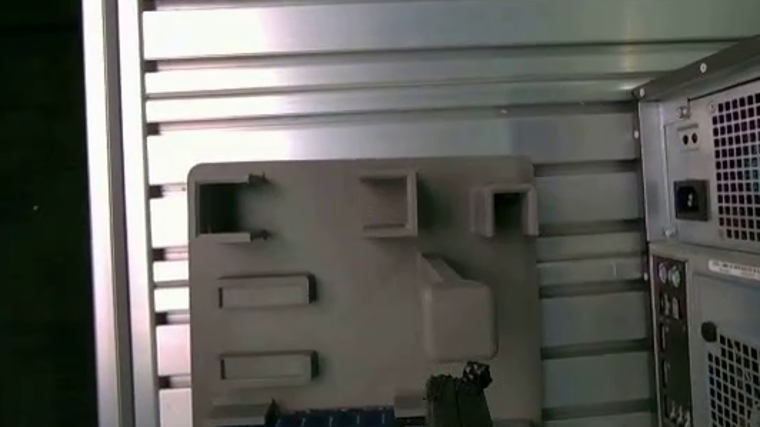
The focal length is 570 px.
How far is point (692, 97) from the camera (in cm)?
32.8
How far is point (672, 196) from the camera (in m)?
0.356
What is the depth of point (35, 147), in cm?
110.6
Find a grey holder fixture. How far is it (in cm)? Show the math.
Pixel: (352, 273)
Edge pixels: (190, 326), (540, 314)
Span in the image = sqrt((540 - 190)**2 + (326 - 314)**2) = 350 px
Real span ~ 21.8 cm
Depth = focal length * real span / span in the image = 570 * 21.8 / 350 = 35.5 cm
